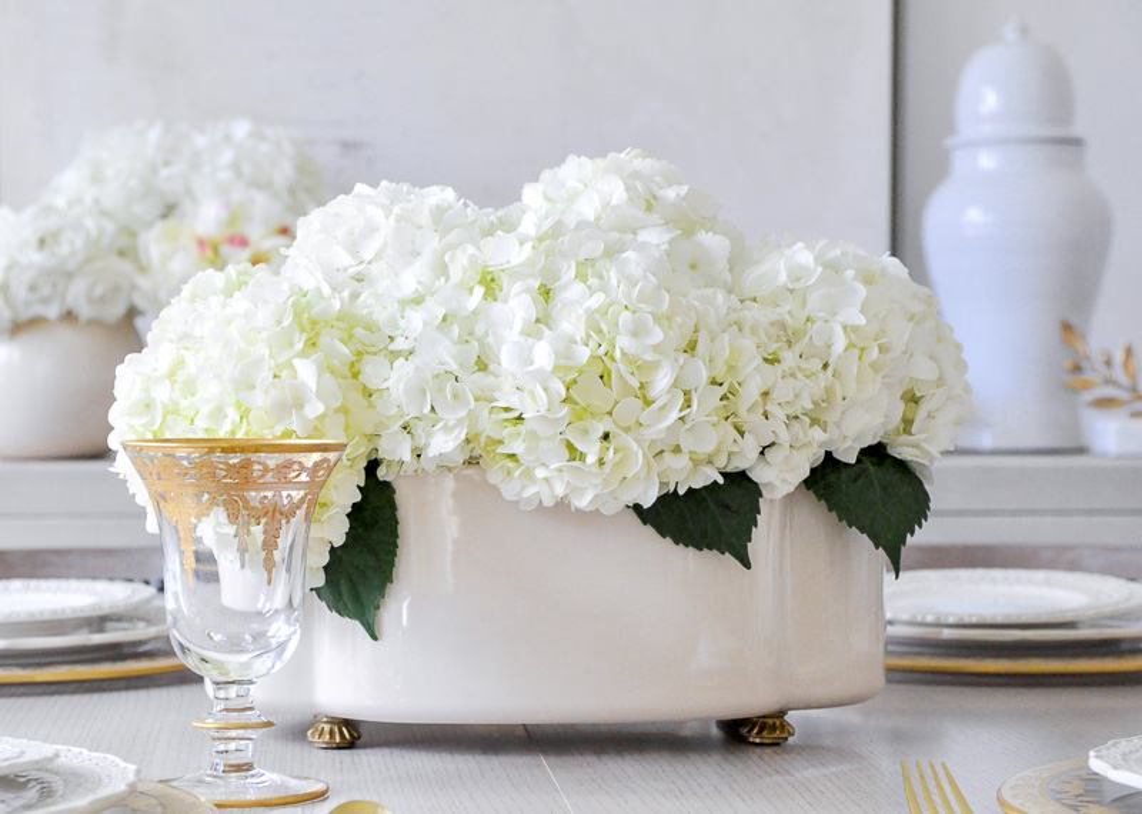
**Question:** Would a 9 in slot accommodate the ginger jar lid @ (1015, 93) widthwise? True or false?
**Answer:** True

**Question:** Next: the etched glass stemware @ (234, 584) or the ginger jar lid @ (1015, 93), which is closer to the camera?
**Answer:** The etched glass stemware is closer.

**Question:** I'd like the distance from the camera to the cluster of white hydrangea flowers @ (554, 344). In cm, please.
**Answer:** Depth: 104.6 cm.

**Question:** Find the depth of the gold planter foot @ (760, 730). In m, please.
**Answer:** Roughly 1.140 m from the viewpoint.

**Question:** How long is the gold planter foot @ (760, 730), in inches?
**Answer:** Roughly 1.6 in.

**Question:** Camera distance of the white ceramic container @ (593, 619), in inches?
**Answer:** Somewhere near 43.6 in.

